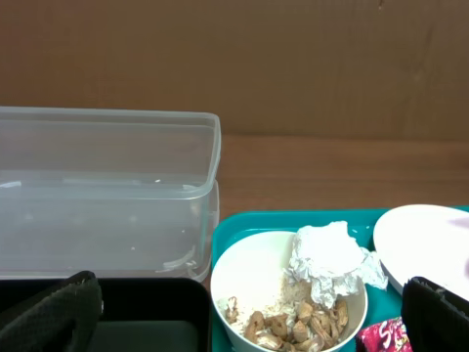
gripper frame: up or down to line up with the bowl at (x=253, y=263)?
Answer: For pointing at the bowl at (x=253, y=263), the required vertical shift in the gripper frame is down.
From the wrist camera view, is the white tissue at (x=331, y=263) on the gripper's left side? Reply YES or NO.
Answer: NO
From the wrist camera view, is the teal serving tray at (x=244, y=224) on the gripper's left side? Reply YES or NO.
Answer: YES
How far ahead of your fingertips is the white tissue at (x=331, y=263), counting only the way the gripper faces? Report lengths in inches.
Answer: Still 5.0 in.
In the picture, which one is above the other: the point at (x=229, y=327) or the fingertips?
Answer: The fingertips appear above the point at (x=229, y=327) in the picture.
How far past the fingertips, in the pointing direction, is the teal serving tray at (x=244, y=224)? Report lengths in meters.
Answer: About 0.234 m along the axis.
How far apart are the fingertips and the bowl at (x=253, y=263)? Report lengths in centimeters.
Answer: Distance is 20.6 cm.
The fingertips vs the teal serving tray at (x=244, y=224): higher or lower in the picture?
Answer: In the picture, the fingertips appear lower than the teal serving tray at (x=244, y=224).
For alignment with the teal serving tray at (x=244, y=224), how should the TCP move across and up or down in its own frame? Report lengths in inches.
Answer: Move 0.4 in to the left and 5.4 in down.
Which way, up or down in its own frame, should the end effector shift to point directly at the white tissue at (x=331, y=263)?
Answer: In the gripper frame, pointing straight at the white tissue at (x=331, y=263) requires the gripper to move down.
